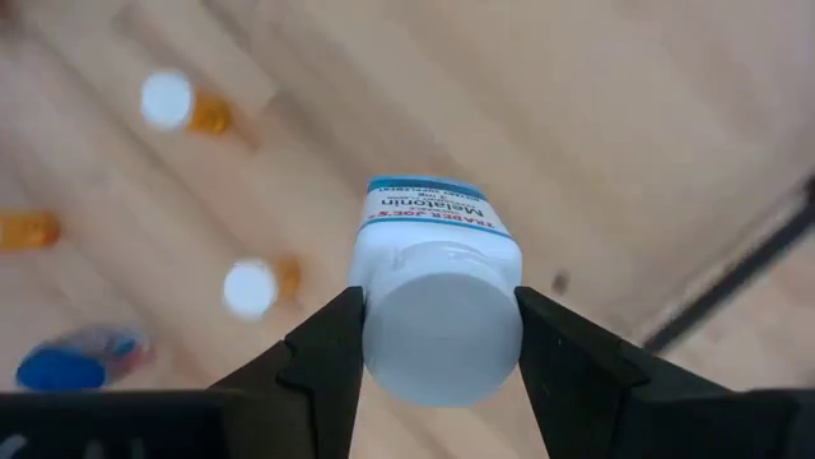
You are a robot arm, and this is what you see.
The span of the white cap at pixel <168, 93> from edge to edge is 4.2 cm.
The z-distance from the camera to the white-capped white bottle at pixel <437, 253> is 10.0 cm.
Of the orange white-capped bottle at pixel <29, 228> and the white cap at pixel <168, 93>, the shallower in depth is the white cap.
